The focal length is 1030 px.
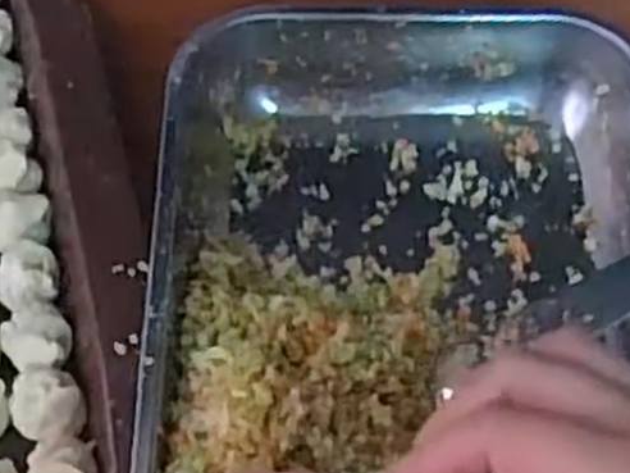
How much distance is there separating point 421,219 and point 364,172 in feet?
0.106

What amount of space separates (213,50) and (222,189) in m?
0.055

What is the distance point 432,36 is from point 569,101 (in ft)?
0.202

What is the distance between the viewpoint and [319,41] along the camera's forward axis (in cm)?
42.1

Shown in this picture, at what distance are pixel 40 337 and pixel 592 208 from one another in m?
0.215

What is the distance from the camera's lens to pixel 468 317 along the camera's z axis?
38.2 centimetres

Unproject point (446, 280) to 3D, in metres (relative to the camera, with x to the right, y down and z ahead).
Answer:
(0.050, 0.016, 0.390)

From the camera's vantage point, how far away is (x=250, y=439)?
31.2cm

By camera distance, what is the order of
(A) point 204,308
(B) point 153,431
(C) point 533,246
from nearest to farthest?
(B) point 153,431 → (A) point 204,308 → (C) point 533,246

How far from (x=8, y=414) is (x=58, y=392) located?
2.0 cm

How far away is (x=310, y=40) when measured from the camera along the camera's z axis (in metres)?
0.422

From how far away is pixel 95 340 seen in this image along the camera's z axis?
0.352 meters

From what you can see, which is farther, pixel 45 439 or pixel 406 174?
pixel 406 174

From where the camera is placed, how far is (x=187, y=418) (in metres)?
0.326

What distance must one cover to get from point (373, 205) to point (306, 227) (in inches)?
1.12

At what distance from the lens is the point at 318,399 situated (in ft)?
1.064

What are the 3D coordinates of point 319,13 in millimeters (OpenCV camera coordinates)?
(2, -89, 417)

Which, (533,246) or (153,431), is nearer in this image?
(153,431)

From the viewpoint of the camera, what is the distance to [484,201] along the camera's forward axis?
1.353 ft

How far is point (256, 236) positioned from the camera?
40.1cm

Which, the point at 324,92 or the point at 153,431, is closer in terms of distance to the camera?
the point at 153,431

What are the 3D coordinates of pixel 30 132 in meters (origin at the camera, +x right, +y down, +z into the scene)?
(-0.114, -0.041, 0.415)

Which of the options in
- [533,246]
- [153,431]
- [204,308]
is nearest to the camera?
[153,431]
